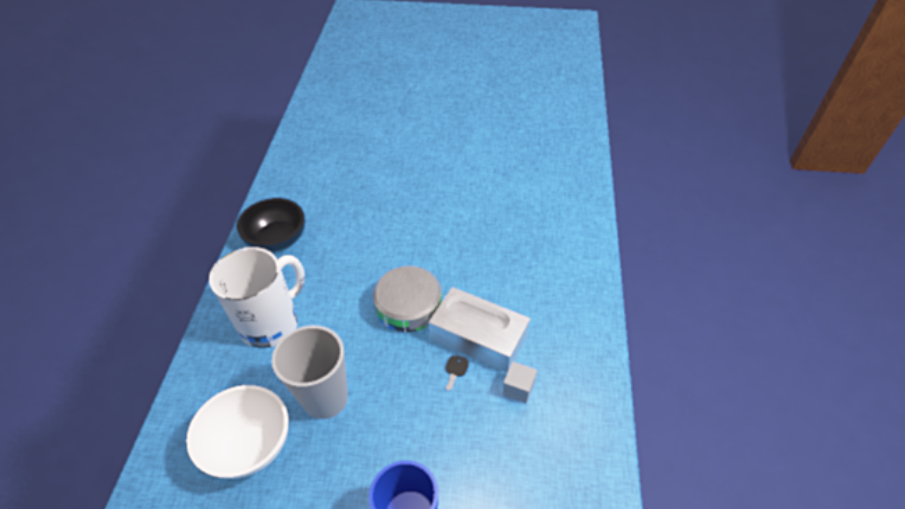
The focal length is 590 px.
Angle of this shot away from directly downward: 41 deg
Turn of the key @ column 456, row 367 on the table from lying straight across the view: 71 deg
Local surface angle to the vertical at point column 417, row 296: 90 deg
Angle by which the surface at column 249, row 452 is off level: 0 deg
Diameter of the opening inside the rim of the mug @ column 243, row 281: 3 inches
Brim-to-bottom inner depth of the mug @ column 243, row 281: 4 inches
